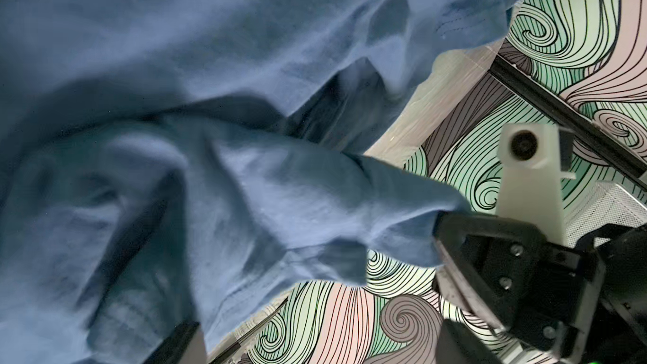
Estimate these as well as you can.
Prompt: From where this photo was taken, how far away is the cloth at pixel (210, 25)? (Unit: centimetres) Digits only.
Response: 7.6

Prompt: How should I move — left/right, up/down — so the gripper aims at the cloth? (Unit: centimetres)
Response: left by 2.6 and up by 7.9

